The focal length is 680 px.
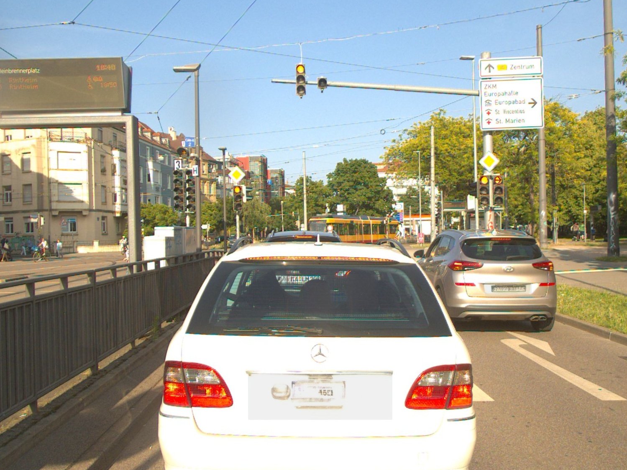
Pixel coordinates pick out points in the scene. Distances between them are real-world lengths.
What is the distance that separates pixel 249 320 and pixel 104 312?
3.69 meters

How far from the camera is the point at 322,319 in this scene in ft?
11.3

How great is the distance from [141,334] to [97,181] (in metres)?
72.9

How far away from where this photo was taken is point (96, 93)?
846 cm

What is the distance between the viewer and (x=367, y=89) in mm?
19280

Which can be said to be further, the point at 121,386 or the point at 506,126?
the point at 506,126

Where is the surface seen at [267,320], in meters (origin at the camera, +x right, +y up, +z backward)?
(-0.23, -0.41, -3.41)

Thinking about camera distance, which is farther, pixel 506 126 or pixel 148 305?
pixel 506 126

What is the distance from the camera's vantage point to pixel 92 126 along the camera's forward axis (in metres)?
8.44

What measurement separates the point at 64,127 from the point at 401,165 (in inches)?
2513

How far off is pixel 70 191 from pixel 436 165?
130 feet

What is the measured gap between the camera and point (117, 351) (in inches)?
276

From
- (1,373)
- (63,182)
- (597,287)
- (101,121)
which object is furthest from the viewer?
(63,182)

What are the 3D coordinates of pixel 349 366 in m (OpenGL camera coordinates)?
(0.17, -0.61, -3.27)

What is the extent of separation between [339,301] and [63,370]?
3.16 metres

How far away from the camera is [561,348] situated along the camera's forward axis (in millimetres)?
9369

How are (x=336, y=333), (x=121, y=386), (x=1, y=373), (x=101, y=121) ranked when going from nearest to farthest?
(x=336, y=333) < (x=1, y=373) < (x=121, y=386) < (x=101, y=121)

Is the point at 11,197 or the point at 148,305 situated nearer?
the point at 148,305

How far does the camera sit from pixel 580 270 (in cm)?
2293

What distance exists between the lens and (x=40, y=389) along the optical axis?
16.4 feet

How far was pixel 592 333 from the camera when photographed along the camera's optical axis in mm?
10837

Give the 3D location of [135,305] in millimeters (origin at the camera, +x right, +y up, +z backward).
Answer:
(-2052, -769, -7820)

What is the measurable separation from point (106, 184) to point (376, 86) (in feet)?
216
